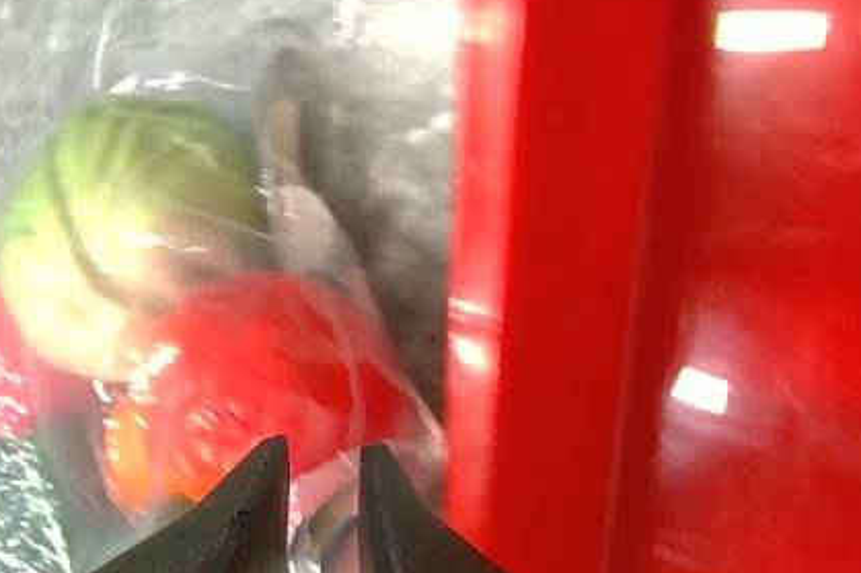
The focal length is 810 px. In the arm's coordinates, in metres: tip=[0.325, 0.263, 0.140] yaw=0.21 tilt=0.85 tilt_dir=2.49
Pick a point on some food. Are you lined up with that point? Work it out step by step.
Food: at (138, 208)
Where the gripper would land if it went straight down: (450, 395)
Gap right in the picture ≈ -0.111 m
Gap up in the picture ≈ 0.037 m
Picture right, in the arm's axes = (cos(yaw), sin(yaw)) = (cos(0.21), sin(0.21)) = (0.978, 0.208)
Picture up, in the arm's axes = (-sin(yaw), cos(yaw)) = (-0.208, 0.978)
Move = gap right × picture right + gap up × picture up = -0.111 × (0.978, 0.208) + 0.037 × (-0.208, 0.978) = (-0.116, 0.013) m
Target = tip + move = (0.325, 0.263) + (-0.116, 0.013) = (0.209, 0.276) m
Length of the move = √((-0.116)² + 0.013²) = 0.117 m
Lined up (within 0.02 m)? 0.117 ≥ 0.02, so no
